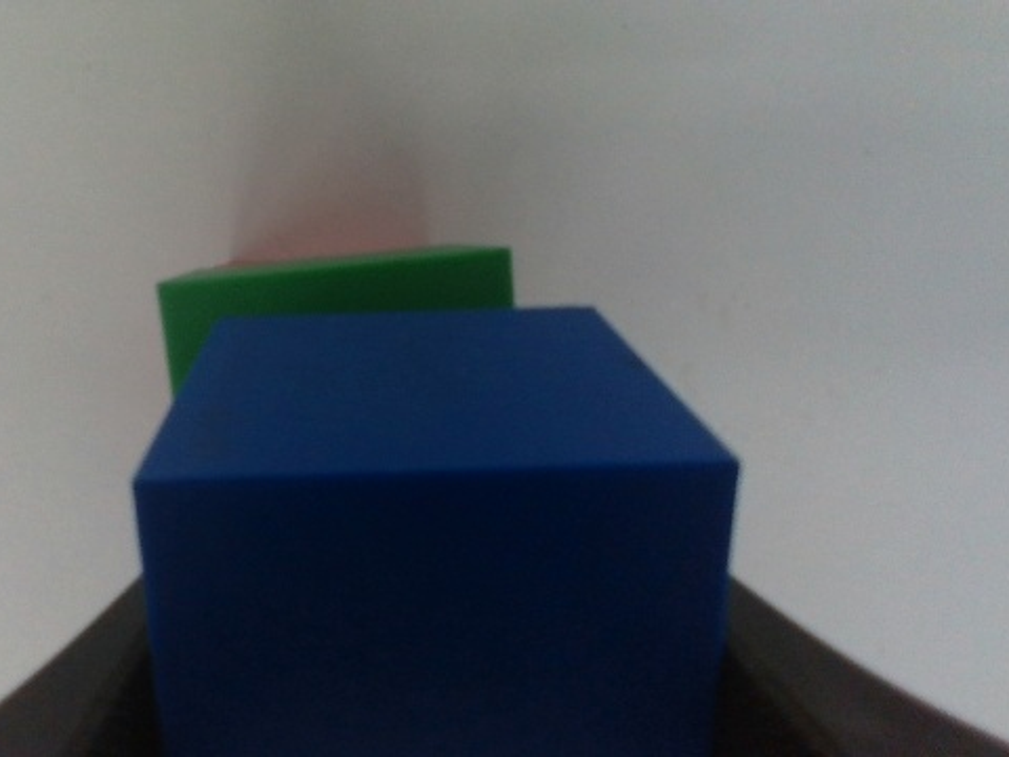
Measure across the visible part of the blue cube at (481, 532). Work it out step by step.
Actual size: about 5.6 cm
Opposite edges: (140, 538), (731, 529)
Apparent size = sqrt((731 - 140)^2 + (538 - 529)^2) = 591 px
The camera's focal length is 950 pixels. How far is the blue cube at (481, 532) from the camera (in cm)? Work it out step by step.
Depth = focal length * actual size / apparent size = 950 * 5.6 / 591 = 9.0 cm
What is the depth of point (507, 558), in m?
0.09
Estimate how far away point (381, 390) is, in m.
0.11
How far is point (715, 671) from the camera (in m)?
0.09
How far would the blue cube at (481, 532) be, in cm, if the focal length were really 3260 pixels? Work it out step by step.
Depth = focal length * actual size / apparent size = 3260 * 5.6 / 591 = 30.9 cm
